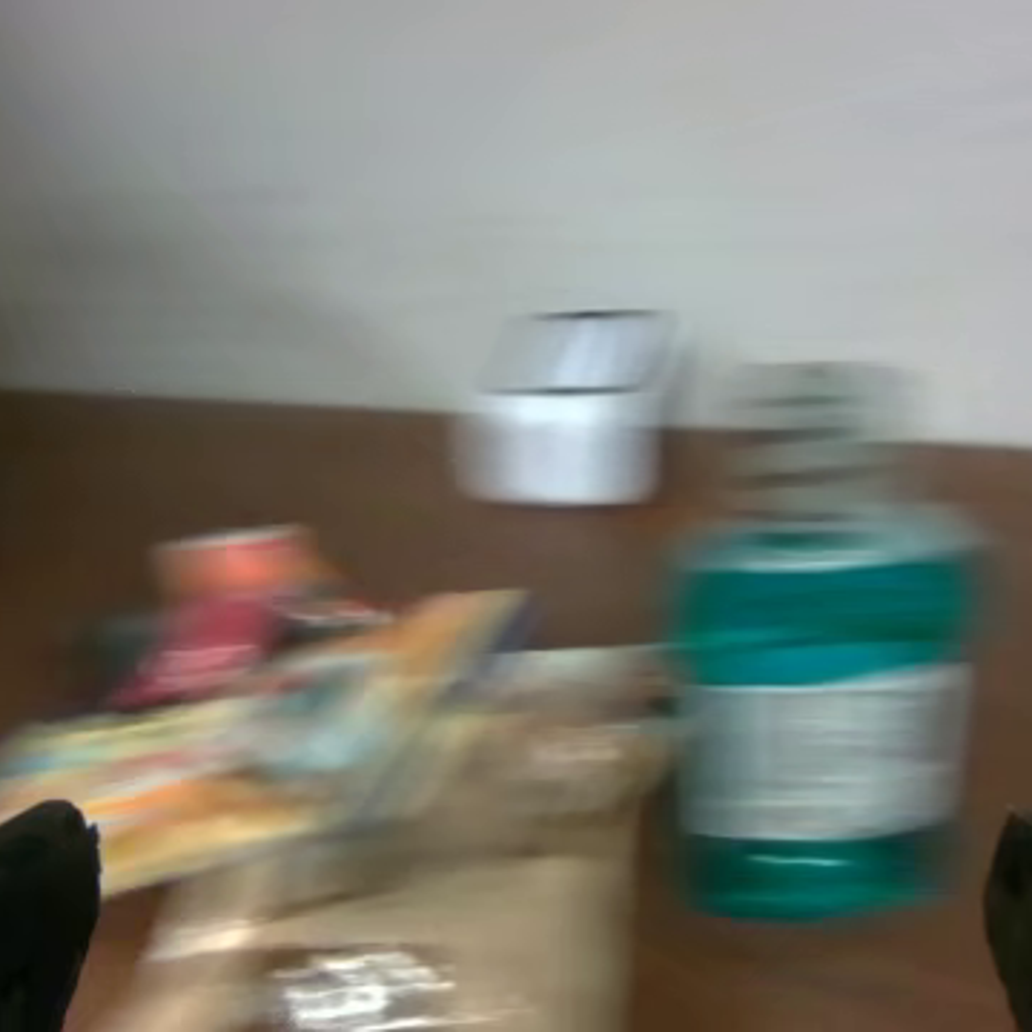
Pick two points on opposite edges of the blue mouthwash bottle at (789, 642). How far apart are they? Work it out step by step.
True size ≈ 7.5 cm
Endpoints: (675, 642), (961, 642)
Size in the image = 961 − 675 = 286 px
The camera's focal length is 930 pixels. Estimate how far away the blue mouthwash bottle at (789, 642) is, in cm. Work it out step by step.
Depth = focal length × true size ÷ size in the image = 930 × 7.5 ÷ 286 = 24.4 cm
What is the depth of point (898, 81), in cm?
51.1
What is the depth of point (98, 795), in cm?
29.1
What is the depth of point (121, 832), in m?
0.287
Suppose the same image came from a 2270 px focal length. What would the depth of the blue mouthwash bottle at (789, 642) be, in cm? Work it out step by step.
Depth = focal length × true size ÷ size in the image = 2270 × 7.5 ÷ 286 = 59.5 cm
